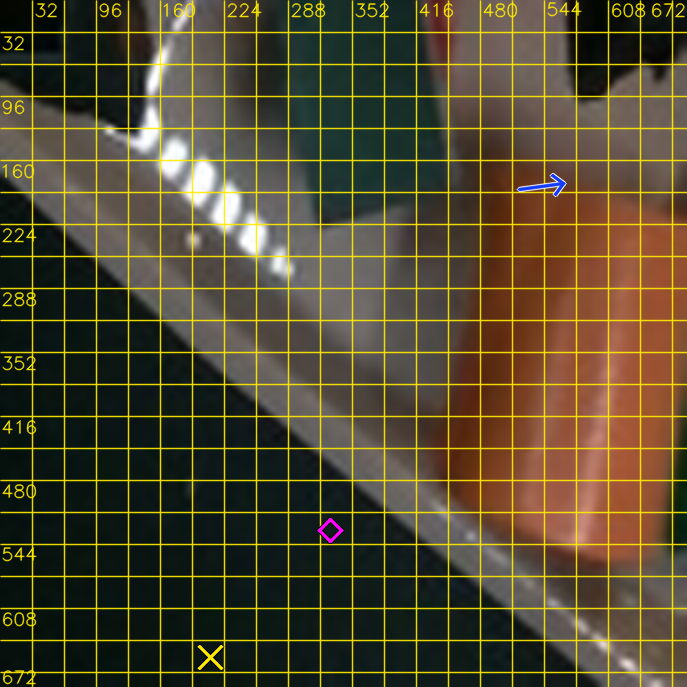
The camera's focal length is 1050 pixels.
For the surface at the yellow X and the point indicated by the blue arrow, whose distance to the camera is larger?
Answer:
the surface at the yellow X
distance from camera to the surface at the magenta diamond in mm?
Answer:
around 179mm
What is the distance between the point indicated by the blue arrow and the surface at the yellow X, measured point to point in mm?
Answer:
around 88mm
